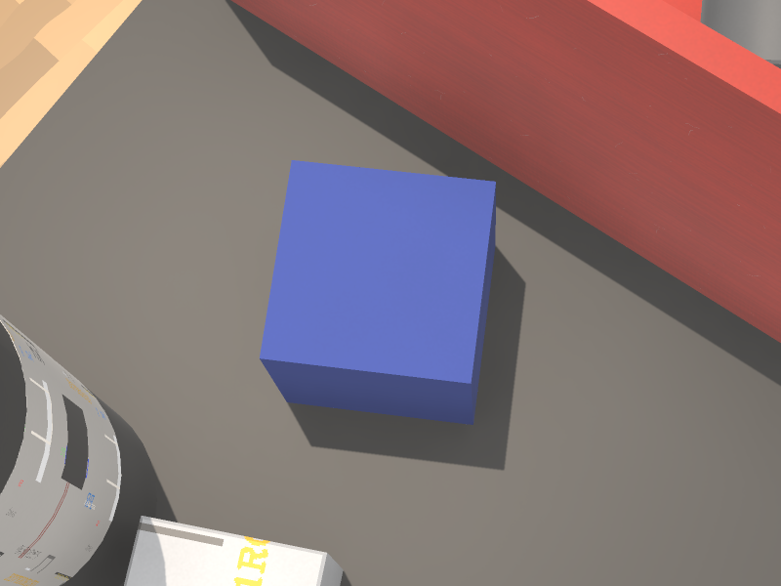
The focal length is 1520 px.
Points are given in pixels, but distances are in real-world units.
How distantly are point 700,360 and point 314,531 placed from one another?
0.358ft

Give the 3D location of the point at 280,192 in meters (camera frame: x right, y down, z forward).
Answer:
(-0.030, -0.027, 0.414)

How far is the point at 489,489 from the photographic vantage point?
1.275 ft

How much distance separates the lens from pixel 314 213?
360 millimetres

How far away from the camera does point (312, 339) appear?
0.351 m

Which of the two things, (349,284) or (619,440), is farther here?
(619,440)

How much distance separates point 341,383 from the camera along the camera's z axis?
365 millimetres

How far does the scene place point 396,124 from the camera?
418 mm

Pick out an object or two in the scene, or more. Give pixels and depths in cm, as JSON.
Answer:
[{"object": "cube", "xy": [381, 291], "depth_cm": 35.4}]

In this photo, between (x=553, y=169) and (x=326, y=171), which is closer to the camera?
(x=326, y=171)

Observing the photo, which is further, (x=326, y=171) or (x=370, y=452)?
(x=370, y=452)

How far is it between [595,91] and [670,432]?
4.09 inches

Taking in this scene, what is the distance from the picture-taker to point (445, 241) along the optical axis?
0.356 metres

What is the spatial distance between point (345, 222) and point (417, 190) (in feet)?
0.061

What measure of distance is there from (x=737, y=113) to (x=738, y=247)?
6.6 centimetres

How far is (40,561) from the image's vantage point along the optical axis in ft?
1.057

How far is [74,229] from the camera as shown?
415mm

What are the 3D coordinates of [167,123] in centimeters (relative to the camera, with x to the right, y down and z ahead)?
(-6.2, -4.7, 42.2)
